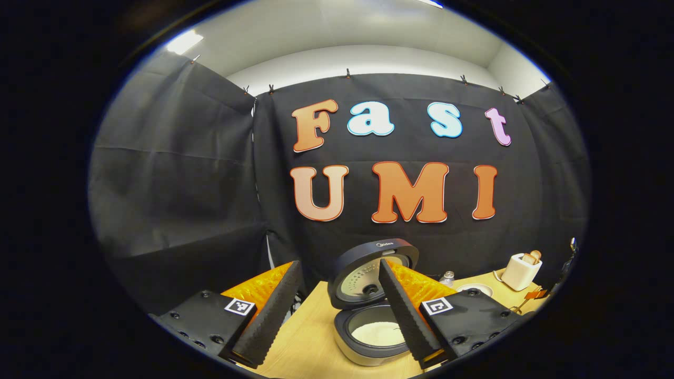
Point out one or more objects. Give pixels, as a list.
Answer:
- dark grey round rice cooker (368, 336)
- pale wooden table (305, 342)

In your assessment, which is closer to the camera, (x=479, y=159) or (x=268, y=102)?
(x=479, y=159)

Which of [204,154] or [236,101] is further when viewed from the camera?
[236,101]

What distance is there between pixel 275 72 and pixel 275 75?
3.2 cm

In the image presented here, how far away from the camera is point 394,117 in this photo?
2.366ft

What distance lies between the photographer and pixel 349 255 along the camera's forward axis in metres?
0.28

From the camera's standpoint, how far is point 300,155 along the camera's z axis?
83.4 centimetres

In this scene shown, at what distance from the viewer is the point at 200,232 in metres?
0.48

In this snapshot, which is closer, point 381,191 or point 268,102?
point 381,191

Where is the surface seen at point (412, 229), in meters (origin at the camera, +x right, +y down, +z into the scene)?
(0.341, 0.200, 0.700)

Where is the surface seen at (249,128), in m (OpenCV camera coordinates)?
(-0.551, -0.439, 0.876)

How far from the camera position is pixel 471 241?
627 millimetres

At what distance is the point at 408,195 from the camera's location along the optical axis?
27.51 inches

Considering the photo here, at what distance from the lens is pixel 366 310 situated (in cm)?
32.4

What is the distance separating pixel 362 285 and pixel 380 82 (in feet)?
3.40

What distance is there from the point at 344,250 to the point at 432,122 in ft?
2.81

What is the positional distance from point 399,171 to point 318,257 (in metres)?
0.65

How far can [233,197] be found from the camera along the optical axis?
71.1 cm
